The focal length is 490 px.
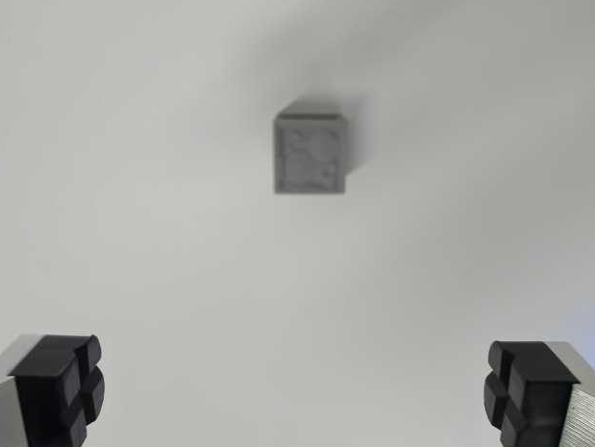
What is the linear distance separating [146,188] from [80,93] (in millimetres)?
91

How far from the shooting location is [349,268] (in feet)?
1.44

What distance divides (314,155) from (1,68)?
26.1 cm

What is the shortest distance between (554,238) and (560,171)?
60 mm

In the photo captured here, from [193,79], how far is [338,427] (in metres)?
0.36

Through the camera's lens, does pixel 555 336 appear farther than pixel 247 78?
Yes

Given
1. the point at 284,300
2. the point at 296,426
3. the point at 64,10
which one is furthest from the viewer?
the point at 296,426

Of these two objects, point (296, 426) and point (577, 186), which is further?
point (296, 426)

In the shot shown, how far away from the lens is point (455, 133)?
1.312 ft

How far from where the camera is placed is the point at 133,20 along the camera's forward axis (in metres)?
0.38

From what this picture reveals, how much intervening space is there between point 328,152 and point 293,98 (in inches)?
2.67

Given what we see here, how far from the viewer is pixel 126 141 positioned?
1.339ft

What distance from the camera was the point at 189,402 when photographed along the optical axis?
0.48m

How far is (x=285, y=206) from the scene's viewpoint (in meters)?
0.42

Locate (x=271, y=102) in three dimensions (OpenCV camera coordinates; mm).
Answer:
(-21, -98, 396)

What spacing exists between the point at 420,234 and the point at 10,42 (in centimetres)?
36.8

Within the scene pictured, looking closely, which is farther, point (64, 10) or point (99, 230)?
point (99, 230)

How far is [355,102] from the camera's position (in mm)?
394

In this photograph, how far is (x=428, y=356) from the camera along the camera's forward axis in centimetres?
46.4

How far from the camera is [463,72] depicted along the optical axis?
1.265 feet

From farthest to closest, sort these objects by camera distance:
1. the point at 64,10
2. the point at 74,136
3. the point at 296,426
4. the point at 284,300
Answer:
the point at 296,426, the point at 284,300, the point at 74,136, the point at 64,10

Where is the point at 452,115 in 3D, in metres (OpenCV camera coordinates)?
(0.126, -0.088, 0.396)

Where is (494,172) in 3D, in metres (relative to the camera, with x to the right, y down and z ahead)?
(0.166, -0.043, 0.409)
